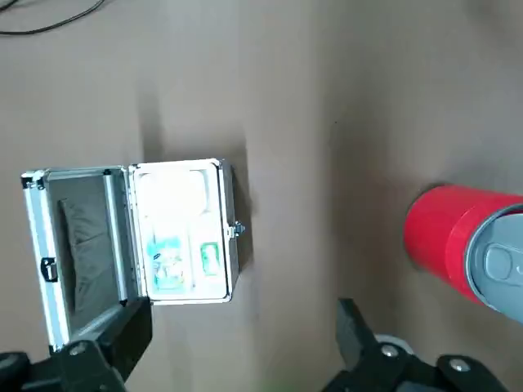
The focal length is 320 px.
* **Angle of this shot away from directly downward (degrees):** 7
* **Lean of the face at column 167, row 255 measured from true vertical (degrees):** 87
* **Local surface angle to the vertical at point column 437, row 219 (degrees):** 2
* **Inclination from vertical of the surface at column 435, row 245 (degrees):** 1
